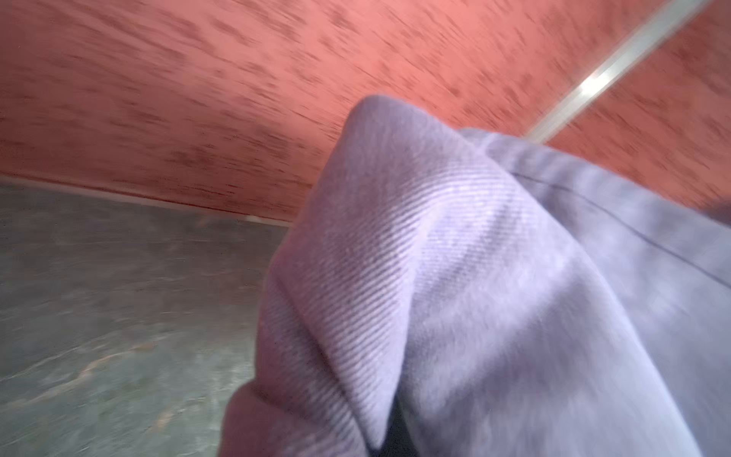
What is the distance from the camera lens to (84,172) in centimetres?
44.5

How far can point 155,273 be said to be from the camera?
0.438 meters

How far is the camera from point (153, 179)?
1.623 ft

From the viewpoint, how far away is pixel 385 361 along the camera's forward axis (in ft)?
0.233

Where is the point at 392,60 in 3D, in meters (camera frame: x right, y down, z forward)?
(0.052, -0.272, 0.450)

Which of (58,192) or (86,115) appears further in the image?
(58,192)

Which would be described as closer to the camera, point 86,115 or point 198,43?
point 198,43

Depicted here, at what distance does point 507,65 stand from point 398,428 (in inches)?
26.02

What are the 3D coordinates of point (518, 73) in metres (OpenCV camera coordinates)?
(0.342, -0.314, 0.562)

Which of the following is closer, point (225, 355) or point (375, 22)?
point (375, 22)

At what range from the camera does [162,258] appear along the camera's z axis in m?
0.457

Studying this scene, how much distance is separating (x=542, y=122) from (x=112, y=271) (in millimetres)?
1003

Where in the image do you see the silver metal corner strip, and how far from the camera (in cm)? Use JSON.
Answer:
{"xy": [593, 85], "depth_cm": 64.1}

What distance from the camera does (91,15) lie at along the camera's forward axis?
303mm

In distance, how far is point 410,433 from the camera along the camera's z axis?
9.0 centimetres

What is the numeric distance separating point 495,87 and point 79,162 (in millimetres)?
808

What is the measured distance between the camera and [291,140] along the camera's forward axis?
516mm

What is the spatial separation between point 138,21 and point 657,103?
96.2 cm
